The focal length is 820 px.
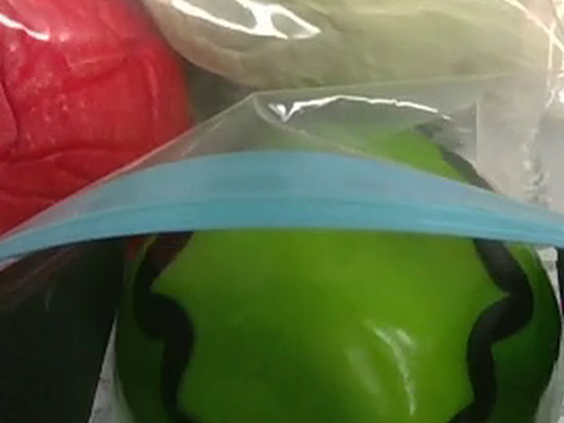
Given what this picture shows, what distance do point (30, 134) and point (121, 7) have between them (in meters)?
0.03

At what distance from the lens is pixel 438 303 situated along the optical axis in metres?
0.11

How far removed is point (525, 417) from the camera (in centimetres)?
11.6

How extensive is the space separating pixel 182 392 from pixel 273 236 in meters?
0.03

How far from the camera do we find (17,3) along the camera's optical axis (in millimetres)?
135

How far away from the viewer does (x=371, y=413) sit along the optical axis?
104mm

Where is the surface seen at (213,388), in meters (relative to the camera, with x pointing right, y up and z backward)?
(-0.009, -0.023, -0.112)

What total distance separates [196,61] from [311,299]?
0.06m

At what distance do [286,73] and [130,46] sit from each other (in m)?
0.03

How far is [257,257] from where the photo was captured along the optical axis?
0.362ft

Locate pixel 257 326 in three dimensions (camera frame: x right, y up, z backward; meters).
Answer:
(-0.003, -0.015, -0.109)

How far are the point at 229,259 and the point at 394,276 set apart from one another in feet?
0.07

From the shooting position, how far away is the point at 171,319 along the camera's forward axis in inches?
4.54

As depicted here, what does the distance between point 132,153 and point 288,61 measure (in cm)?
3.1

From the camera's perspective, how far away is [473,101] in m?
0.15

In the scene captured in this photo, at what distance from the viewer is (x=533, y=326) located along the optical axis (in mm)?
115

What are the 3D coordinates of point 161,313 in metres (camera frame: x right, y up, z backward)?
(-0.017, -0.014, -0.117)

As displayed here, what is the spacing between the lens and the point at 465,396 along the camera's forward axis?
10.9 centimetres
